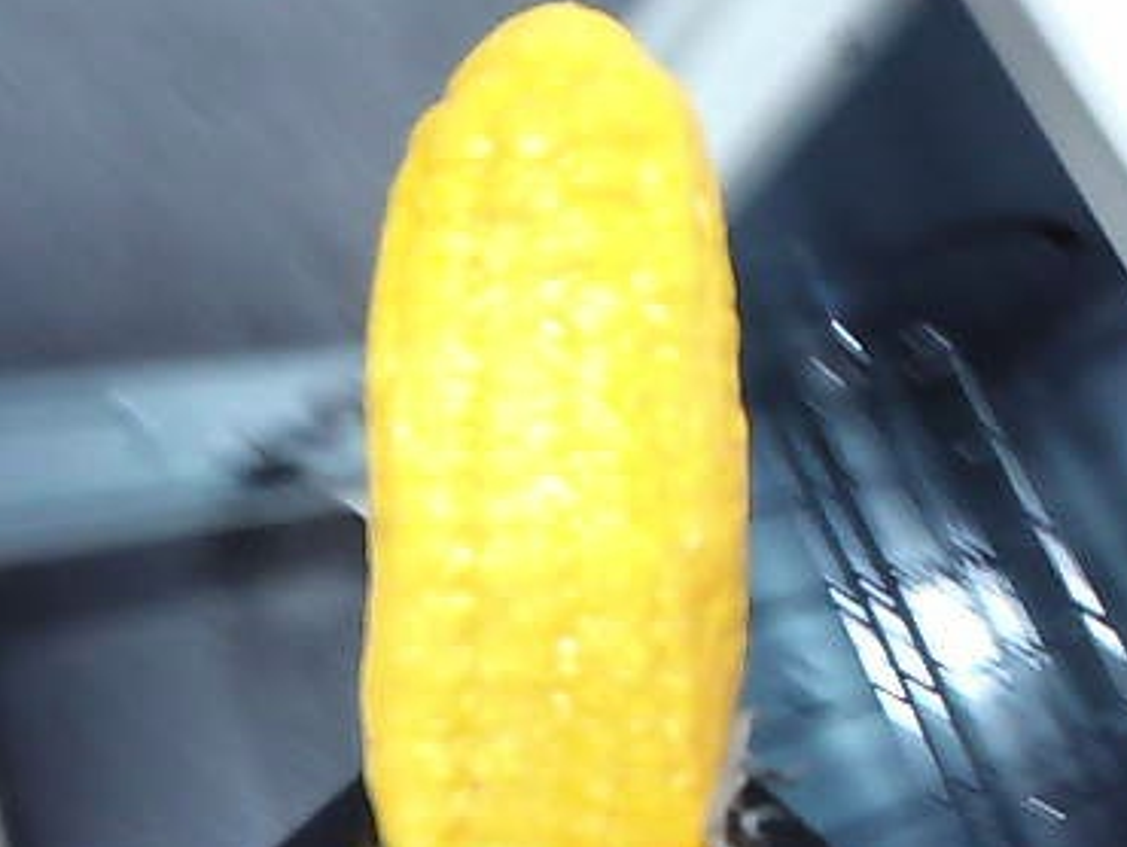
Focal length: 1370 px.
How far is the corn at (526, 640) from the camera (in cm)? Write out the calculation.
Real span: about 3.0 cm
Edge pixels: (367, 642), (742, 639)
Span in pixels = sqrt((742 - 367)^2 + (642 - 639)^2) = 375 px
Distance = focal length * real span / span in pixels = 1370 * 3.0 / 375 = 11.0 cm
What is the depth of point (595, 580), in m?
0.103
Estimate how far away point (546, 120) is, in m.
0.108
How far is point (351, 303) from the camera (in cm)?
35.9
